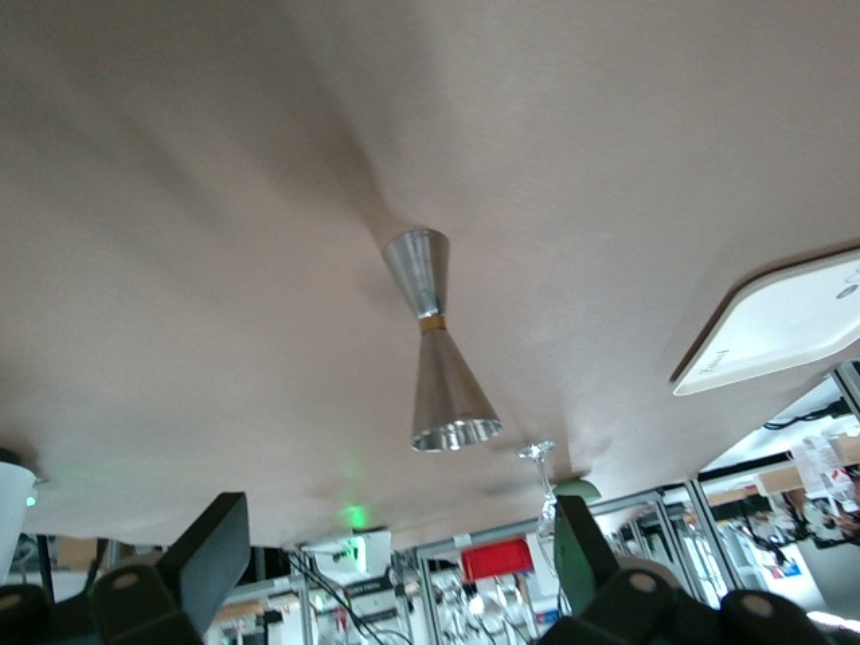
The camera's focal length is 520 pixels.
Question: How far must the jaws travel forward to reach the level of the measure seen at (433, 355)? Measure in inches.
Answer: 4.3 inches

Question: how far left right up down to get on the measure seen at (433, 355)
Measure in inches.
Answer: 0.4 inches to the right, then 1.5 inches up

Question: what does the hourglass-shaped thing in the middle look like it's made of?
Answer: shiny metal

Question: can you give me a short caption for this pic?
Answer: an upside-down gripper view of a double-ended jigger on a pale tabletop, with a cluttered workspace behind.

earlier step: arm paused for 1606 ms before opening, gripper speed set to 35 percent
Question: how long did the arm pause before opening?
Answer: 1606 ms

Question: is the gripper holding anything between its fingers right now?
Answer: no, there's nothing between the fingers.

